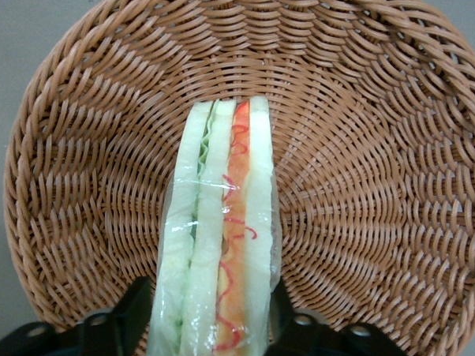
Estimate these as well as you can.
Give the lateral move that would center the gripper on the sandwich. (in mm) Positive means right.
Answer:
+4
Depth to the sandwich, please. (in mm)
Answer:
131
